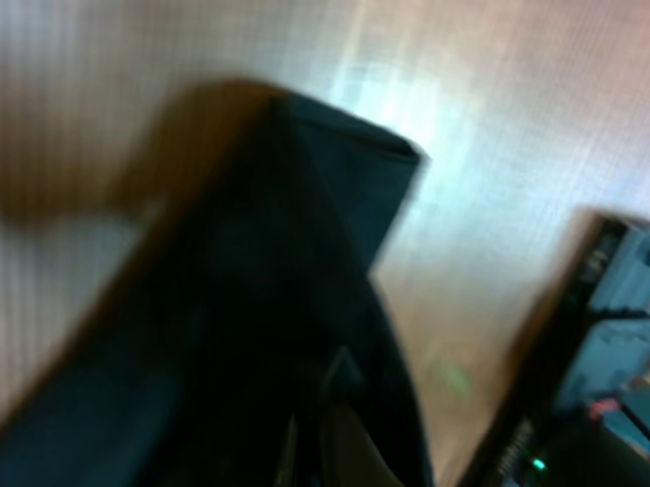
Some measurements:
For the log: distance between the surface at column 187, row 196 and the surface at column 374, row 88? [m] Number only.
0.078
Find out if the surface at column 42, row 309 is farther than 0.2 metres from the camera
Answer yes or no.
no
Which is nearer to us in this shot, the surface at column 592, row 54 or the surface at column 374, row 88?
surface at column 374, row 88
